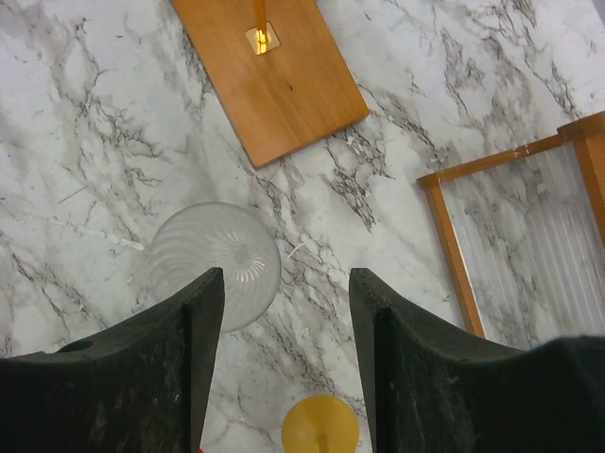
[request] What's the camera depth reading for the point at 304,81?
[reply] 34.4 cm.
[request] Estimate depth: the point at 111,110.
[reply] 34.9 cm.
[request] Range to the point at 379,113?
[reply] 37.0 cm.
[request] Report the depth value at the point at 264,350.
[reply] 35.5 cm.
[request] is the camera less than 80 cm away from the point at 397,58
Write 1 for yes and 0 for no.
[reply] 1
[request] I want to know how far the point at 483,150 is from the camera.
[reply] 37.7 cm.
